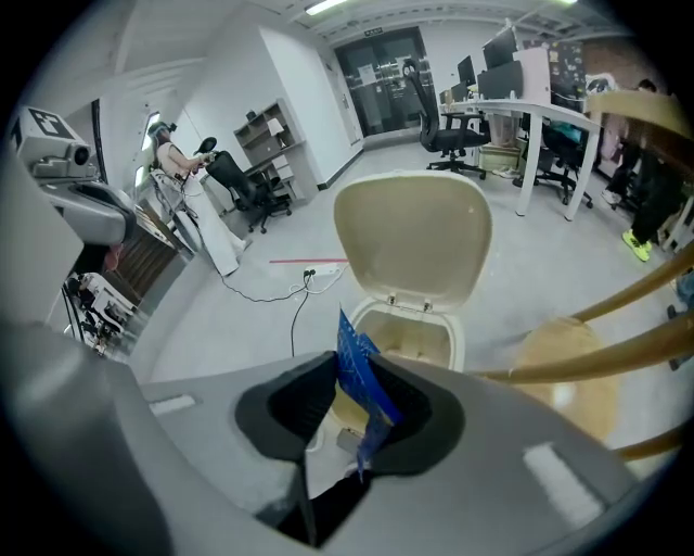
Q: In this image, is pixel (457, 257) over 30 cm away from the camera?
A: no
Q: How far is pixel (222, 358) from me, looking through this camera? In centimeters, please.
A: 79.3
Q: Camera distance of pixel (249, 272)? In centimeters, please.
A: 129.2
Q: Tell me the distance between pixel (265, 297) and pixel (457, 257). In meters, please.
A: 1.127
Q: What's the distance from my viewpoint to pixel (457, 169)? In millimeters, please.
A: 1190
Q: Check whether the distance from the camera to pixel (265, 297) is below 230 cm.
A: yes
